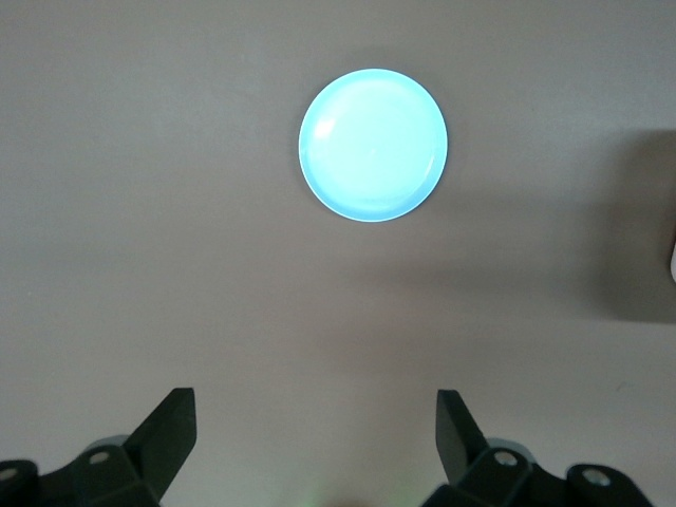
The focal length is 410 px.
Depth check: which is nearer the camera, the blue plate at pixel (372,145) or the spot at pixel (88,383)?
the blue plate at pixel (372,145)
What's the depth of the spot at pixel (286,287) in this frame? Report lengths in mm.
583 millimetres
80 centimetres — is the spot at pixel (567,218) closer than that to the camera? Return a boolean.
true
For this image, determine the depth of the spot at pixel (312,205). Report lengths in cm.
55.3 centimetres
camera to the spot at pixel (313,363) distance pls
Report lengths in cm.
61.0 centimetres
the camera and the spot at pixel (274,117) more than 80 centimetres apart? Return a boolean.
false
